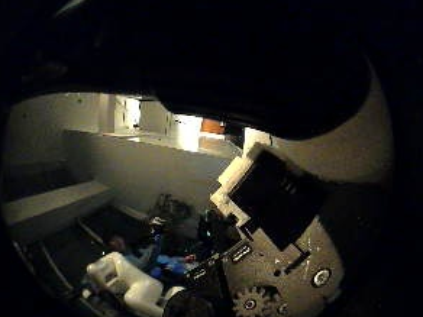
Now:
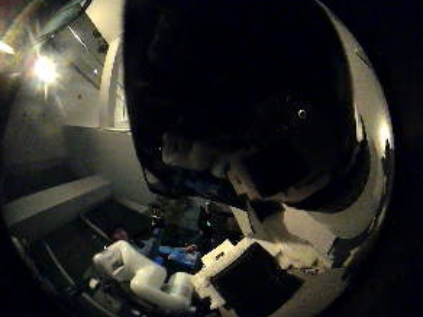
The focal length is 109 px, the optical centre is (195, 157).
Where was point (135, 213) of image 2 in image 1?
[134, 221]
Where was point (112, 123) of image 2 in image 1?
[112, 129]
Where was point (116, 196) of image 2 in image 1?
[116, 202]
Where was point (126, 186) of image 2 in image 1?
[126, 192]
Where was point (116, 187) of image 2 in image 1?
[116, 193]
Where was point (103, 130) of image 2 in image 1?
[103, 136]
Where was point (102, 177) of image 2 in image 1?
[102, 182]
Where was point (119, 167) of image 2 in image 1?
[119, 173]
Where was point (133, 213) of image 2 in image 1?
[133, 221]
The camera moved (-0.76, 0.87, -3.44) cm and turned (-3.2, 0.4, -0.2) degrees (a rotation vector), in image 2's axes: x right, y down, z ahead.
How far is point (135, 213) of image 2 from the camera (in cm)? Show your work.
In image 1: (134, 221)
Lens distortion: too large to triangulate
Depth ≈ 233.9 cm
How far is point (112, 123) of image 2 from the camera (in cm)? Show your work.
In image 1: (112, 129)
Lens distortion: too large to triangulate
Depth ≈ 222.2 cm
